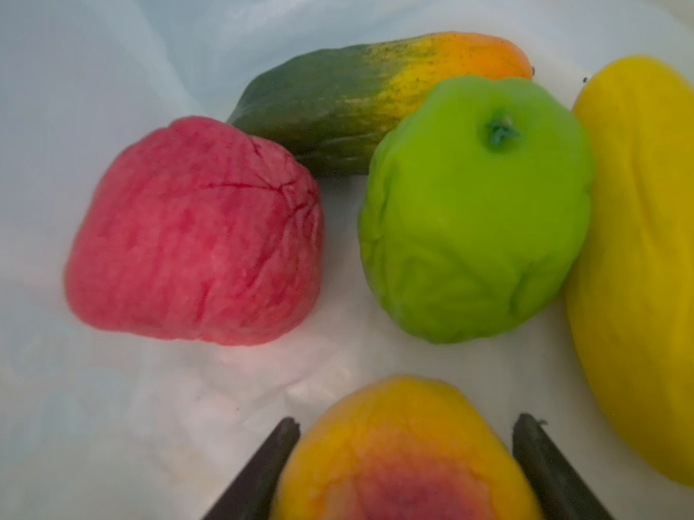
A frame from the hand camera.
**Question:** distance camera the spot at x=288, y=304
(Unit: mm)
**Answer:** 112

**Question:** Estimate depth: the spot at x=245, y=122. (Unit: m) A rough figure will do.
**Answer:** 0.14

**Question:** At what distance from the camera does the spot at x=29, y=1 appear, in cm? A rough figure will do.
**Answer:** 28

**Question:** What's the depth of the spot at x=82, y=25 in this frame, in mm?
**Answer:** 253

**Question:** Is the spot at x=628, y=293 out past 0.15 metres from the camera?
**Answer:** No

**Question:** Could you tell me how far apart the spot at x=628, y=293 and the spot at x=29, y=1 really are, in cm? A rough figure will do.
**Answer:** 40

